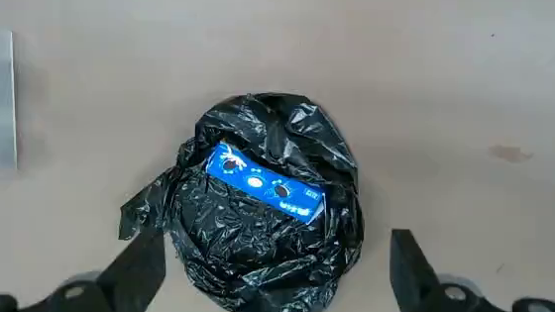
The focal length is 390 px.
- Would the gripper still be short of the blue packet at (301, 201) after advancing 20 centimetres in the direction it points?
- Yes
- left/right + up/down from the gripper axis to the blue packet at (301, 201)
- It's 0.4 centimetres to the right and 13.8 centimetres down.
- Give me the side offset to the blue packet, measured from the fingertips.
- Should be 0.4 centimetres to the right.
